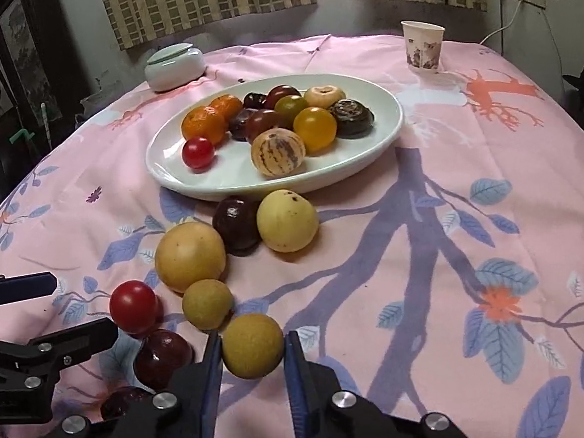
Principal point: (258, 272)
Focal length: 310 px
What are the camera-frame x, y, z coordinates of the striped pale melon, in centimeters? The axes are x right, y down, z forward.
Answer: [1.7, -8.5, 22.5]
